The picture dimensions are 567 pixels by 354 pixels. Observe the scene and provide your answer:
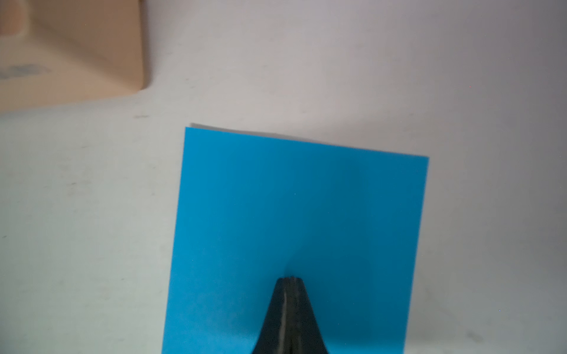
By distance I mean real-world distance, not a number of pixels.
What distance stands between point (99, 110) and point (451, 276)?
7.14 inches

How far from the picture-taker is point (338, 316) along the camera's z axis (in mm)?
88

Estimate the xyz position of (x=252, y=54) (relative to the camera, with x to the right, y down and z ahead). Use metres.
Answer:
(-0.016, -0.053, 0.093)

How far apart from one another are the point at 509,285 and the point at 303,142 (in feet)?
0.35

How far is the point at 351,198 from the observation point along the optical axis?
0.09m

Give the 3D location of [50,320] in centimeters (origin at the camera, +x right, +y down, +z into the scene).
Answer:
(-12.3, 7.1, 10.4)

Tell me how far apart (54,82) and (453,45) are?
0.17 metres

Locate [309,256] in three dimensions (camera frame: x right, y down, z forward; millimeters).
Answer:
(11, 34, 89)

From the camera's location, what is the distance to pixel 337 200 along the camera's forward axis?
91 millimetres

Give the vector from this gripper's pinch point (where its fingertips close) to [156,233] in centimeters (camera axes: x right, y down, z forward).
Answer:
(-6.4, -2.4, 0.2)

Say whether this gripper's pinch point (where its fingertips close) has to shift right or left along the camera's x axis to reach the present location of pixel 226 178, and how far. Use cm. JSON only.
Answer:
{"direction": "left", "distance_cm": 2.9}

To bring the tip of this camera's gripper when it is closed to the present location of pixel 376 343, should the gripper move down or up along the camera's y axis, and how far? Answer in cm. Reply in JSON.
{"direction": "down", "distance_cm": 1.9}

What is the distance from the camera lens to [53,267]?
10.3 cm

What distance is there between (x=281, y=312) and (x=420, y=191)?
0.247 ft

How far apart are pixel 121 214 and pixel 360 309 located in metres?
0.12

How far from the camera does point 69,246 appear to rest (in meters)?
0.10

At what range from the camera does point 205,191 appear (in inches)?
3.75

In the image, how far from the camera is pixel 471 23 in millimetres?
85

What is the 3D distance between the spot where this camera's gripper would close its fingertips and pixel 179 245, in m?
0.06

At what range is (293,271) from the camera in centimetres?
8.9

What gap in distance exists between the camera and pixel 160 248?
0.319 ft
